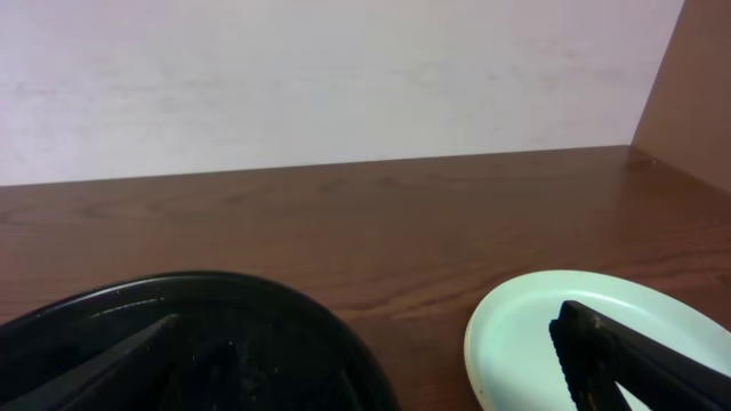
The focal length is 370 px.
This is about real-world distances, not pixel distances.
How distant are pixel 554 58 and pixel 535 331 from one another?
466mm

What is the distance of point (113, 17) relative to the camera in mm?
475

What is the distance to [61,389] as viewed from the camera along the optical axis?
6.1 centimetres

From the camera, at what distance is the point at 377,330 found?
315 millimetres

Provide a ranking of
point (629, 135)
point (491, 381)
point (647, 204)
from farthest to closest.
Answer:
point (629, 135) > point (647, 204) > point (491, 381)

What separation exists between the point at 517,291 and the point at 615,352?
0.267 m

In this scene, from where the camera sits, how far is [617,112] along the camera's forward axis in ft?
2.116

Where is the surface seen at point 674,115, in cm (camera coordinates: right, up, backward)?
(50.6, 14.3, -59.4)

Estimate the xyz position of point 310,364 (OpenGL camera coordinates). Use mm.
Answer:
(-40, -122, -281)

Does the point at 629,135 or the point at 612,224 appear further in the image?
the point at 629,135

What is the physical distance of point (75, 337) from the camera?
11.88 inches

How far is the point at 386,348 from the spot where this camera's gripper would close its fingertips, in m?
0.220

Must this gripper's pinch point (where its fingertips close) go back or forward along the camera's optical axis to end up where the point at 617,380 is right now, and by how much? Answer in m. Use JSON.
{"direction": "back", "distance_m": 0.021}

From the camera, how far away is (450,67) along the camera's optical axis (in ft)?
1.863

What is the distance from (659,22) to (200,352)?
2.540ft

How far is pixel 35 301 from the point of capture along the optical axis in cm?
35.0

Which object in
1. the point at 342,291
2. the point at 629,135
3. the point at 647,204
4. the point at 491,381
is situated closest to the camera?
the point at 491,381

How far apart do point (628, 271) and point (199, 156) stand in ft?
1.919

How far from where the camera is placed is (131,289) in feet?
1.082

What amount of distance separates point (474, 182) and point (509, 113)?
15.4 cm

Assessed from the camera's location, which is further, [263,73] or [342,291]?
[263,73]

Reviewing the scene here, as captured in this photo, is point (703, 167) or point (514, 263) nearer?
point (514, 263)

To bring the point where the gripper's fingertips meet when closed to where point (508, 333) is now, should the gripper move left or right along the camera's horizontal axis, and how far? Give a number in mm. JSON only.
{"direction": "right", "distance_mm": 119}

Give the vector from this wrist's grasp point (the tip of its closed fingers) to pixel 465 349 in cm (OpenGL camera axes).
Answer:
(7.6, -7.2, -17.6)

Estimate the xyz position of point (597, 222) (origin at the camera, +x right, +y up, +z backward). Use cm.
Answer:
(29.3, -2.3, -45.8)

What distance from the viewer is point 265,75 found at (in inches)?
21.08

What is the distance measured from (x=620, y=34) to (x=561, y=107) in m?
0.134
